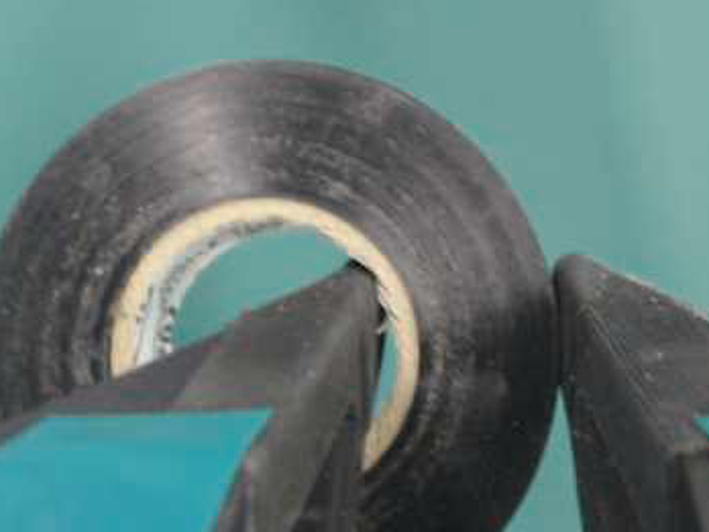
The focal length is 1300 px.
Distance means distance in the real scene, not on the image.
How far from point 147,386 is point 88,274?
3.1cm

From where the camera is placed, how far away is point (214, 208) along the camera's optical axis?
0.456ft

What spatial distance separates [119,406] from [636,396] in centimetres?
4.3

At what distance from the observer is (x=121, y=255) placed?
140 mm

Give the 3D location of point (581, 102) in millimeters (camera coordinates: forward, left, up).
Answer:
(243, -43, 31)

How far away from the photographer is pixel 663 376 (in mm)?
116

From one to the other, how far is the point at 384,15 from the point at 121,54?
51 millimetres

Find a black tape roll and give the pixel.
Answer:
[265,298]

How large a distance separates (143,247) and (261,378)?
3.0 cm

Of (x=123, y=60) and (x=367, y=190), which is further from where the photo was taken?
(x=123, y=60)

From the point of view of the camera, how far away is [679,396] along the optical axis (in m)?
0.111

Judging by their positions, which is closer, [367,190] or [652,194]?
[367,190]

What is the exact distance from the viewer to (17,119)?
9.86 inches

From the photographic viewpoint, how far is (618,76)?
9.59 inches

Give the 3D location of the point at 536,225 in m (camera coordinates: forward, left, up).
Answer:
(0.242, -0.034, 0.008)

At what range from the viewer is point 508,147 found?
0.244 m

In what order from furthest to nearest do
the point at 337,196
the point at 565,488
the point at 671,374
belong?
the point at 565,488
the point at 337,196
the point at 671,374

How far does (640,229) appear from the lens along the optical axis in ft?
0.788
